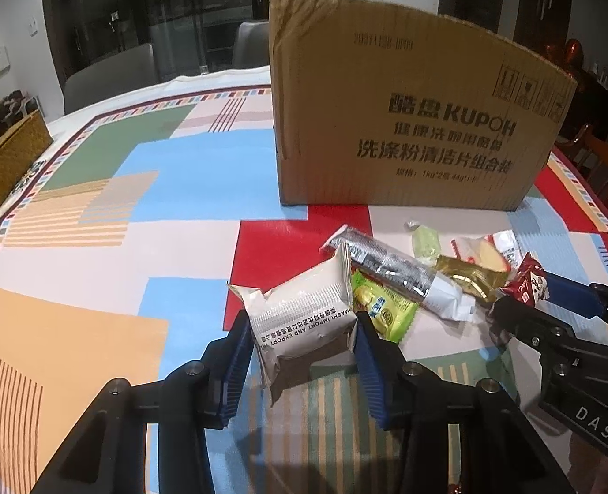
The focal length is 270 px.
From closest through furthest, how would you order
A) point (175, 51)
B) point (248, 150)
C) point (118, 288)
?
point (118, 288), point (248, 150), point (175, 51)

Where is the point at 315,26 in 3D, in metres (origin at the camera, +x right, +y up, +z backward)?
(0.006, 0.110, -0.102)

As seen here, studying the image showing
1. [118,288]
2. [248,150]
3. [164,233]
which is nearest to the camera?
[118,288]

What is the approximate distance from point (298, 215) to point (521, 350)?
19.1 centimetres

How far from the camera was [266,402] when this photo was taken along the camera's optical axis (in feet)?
0.396

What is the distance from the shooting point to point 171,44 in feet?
3.411

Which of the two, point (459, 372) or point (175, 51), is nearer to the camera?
point (459, 372)

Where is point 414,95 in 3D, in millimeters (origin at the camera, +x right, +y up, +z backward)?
(64, 88, -131)

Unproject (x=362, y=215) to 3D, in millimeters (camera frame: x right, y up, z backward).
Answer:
(44, 23, -201)

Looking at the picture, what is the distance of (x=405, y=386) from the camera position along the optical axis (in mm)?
66

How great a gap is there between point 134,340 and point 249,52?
844 millimetres

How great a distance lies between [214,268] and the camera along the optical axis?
0.563ft

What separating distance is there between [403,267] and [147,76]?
0.795m

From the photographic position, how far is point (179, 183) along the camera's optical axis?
230 millimetres

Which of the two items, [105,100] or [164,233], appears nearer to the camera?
[164,233]

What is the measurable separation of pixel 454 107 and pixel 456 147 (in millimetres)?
32

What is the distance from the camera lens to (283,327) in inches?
3.84

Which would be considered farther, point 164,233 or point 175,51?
point 175,51

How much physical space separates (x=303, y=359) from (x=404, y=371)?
76 millimetres

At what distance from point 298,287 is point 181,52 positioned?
1603 millimetres

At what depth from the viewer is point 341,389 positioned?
0.125 m

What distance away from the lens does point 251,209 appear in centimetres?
20.5

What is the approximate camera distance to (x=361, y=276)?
6.40 inches
